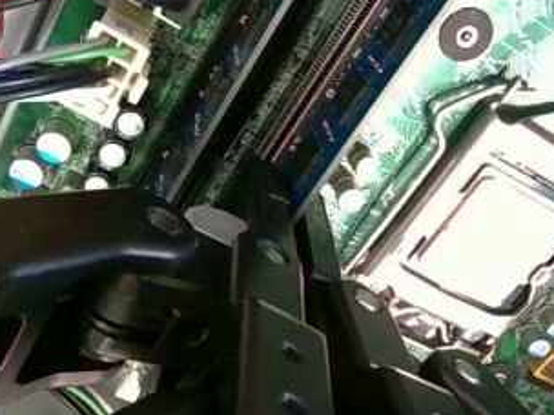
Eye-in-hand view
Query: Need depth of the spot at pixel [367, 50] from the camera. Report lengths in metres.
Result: Around 0.159 metres.
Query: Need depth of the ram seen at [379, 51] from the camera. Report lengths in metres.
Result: Around 0.155 metres.
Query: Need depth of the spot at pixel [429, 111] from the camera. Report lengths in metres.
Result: Around 0.173 metres.
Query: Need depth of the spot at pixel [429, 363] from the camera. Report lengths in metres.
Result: Around 0.127 metres.
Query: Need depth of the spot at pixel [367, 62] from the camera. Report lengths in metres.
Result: Around 0.157 metres.
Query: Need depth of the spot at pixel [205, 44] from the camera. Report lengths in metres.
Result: Around 0.161 metres.
